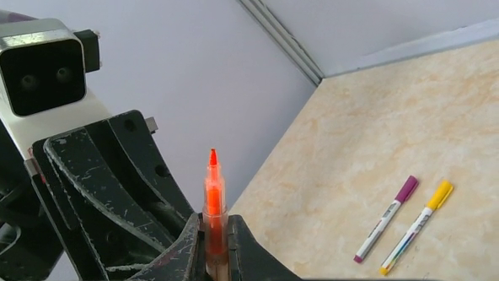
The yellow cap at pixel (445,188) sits 37.0 centimetres from the gripper's fingertips.
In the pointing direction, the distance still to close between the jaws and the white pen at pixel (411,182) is 19.8 centimetres.
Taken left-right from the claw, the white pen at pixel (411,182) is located 25.2 centimetres right.
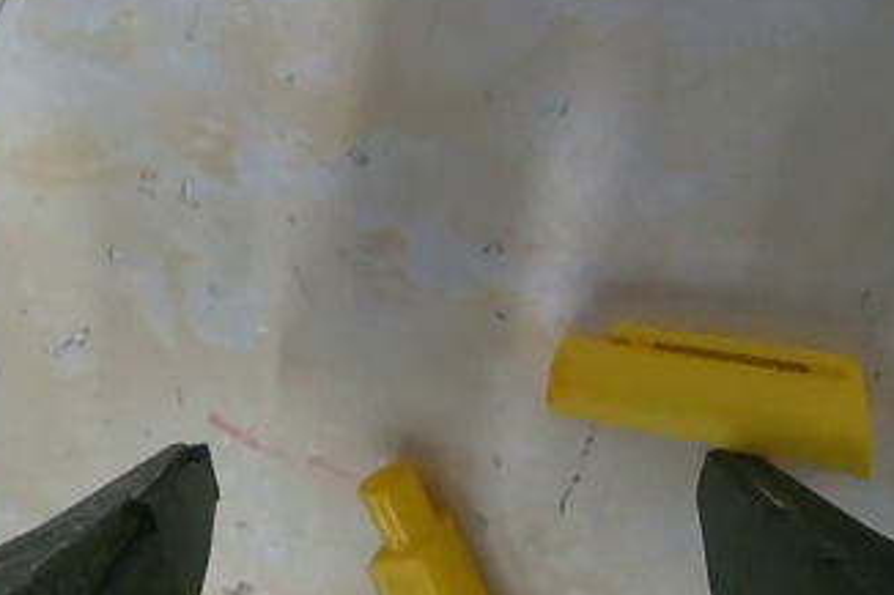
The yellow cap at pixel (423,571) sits 2.3 centimetres from the gripper's fingertips.
